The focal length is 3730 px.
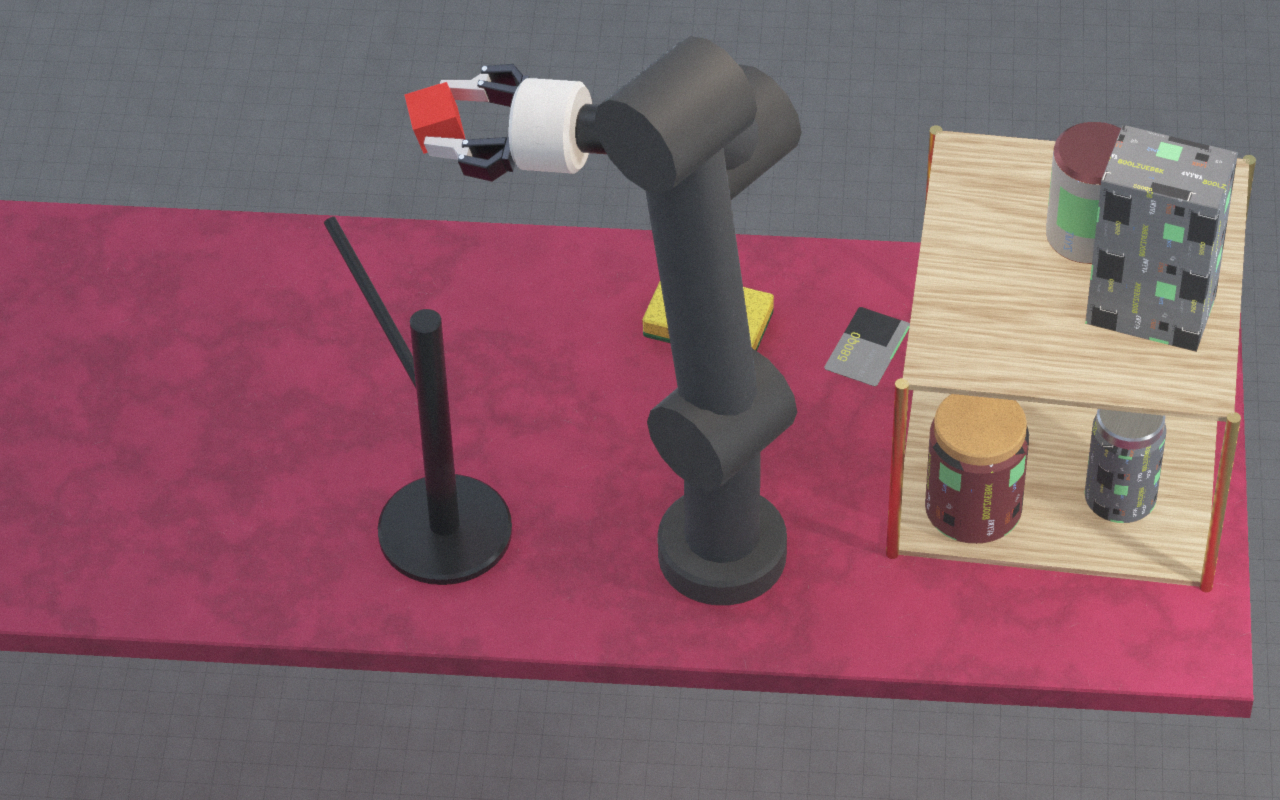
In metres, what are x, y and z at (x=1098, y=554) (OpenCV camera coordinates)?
(0.413, 0.139, 3.359)

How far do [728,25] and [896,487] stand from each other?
1598 mm

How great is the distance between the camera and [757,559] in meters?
3.327

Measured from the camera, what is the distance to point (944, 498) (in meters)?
3.331

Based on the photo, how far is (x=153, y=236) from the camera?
363.8cm

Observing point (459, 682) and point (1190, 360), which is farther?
point (459, 682)

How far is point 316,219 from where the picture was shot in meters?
3.648

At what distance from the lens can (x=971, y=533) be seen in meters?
3.351

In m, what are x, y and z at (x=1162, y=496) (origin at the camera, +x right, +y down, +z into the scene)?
(0.476, 0.088, 3.401)

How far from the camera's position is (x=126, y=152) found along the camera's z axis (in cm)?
465.6

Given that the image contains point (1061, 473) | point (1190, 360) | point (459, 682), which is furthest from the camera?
point (459, 682)

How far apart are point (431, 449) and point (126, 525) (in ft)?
1.050

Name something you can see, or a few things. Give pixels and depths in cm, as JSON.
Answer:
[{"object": "block", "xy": [434, 114], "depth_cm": 324.4}, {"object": "jar", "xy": [976, 468], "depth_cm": 328.5}]

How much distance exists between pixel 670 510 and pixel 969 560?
0.896ft

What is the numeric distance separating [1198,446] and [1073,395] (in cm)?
30.1

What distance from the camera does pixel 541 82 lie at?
3.222m

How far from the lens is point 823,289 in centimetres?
357.8

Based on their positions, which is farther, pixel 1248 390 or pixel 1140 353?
pixel 1248 390
